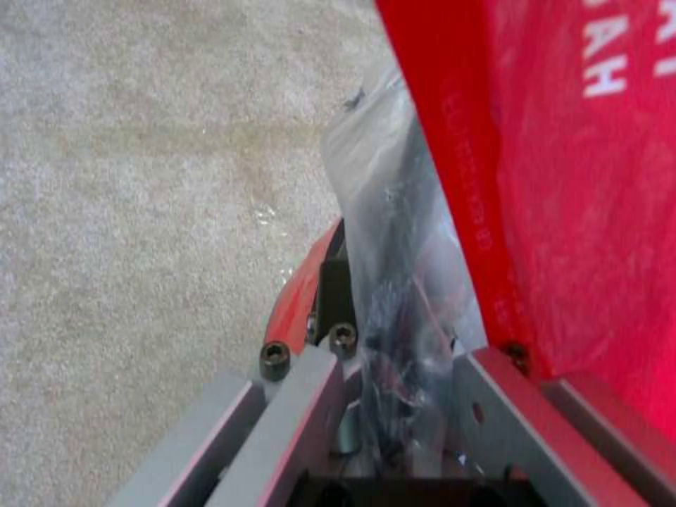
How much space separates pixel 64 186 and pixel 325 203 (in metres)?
0.351

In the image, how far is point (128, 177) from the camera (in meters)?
0.442

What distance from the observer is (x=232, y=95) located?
583mm

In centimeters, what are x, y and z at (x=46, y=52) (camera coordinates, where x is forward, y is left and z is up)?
(46.7, 40.1, 20.9)

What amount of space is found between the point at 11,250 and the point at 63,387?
13.2 centimetres

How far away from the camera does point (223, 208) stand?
48.1 centimetres

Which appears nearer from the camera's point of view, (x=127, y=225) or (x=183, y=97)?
(x=127, y=225)

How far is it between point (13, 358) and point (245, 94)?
0.425m

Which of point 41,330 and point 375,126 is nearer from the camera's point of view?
point 375,126

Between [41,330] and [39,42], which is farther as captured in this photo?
[39,42]

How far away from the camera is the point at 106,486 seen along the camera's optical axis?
1.001ft

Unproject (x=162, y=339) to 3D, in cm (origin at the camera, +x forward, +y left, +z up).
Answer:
(37.6, 19.3, -7.1)

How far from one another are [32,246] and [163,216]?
132 mm

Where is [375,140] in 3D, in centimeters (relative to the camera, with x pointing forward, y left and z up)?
(12.4, -1.4, 3.1)

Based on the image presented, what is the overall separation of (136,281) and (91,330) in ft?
0.192

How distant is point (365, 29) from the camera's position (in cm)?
89.8

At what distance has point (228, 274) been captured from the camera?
44.3cm

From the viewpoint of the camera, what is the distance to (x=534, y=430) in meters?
0.068

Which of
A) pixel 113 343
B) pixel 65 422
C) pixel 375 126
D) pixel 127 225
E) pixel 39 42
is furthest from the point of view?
pixel 39 42

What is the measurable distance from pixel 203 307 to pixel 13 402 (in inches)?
6.93

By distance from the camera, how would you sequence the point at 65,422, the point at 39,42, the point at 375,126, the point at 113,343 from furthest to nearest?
the point at 39,42, the point at 113,343, the point at 65,422, the point at 375,126

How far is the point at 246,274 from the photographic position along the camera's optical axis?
1.489ft

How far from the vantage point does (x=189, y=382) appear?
37.1 centimetres
